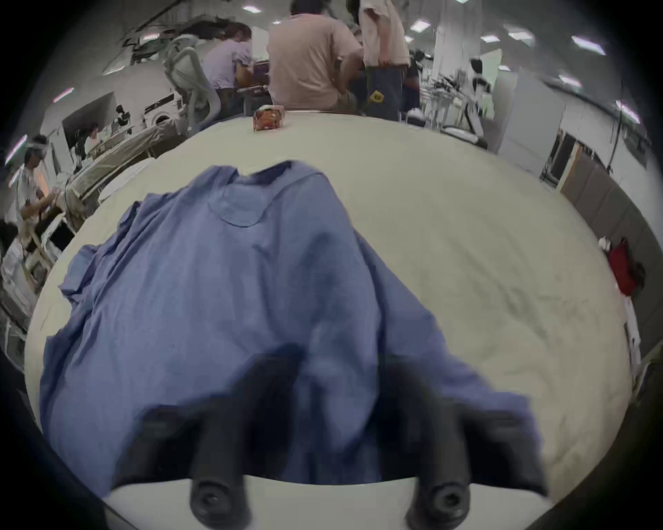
[request] Work out whether the surface at 189,207 or the surface at 362,424 is the more distant one.
[reply] surface at 189,207
[request] whether the surface at 341,261 is farther from the viewer than the surface at 304,398
[reply] yes
[request] At what distance from the camera does the surface at 357,401 appear? Measure in cm. Number only.
[reply] 7.6
[request] depth from camera for the surface at 479,307
Measure in cm. Number only.
[reply] 12.7
[request] The surface at 403,207 — depth? Measure in cm. Number only.
[reply] 20.7
[request] Can you measure the surface at 357,401 to the surface at 341,261? Measure in cm. Number only.
[reply] 7.8
